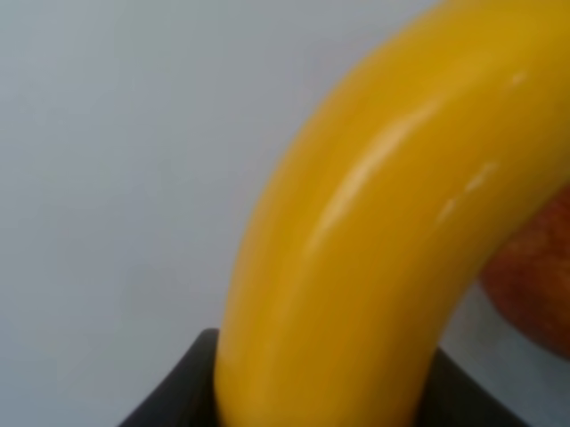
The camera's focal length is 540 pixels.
Prompt: What is the distance between the camera and point <181, 57>?
(A) 390 millimeters
(B) 188 millimeters
Response: B

Prompt: Quick sanity check: point <18, 276> more than 500 millimeters out from the camera?
(A) No
(B) Yes
Response: A

Prompt: Point <77, 120> is how far from the camera?
(A) 188 millimeters
(B) 411 millimeters
Response: A

Prompt: What's the distance from my viewpoint to point <110, 78>?
(A) 186 millimeters
(B) 282 millimeters
Response: A

Prompt: what is distance of point <177, 286> to the camera
(A) 207 millimeters
(B) 98 millimeters
(C) 47 millimeters
Response: A

